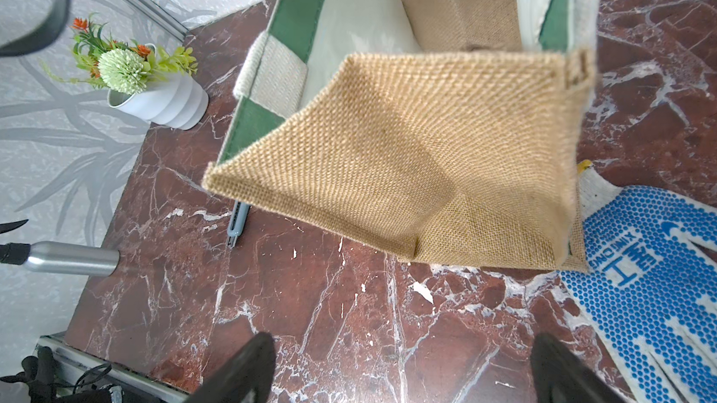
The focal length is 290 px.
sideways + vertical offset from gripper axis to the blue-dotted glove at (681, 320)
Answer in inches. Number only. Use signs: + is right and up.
(9, -4)
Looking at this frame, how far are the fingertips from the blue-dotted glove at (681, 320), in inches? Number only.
10
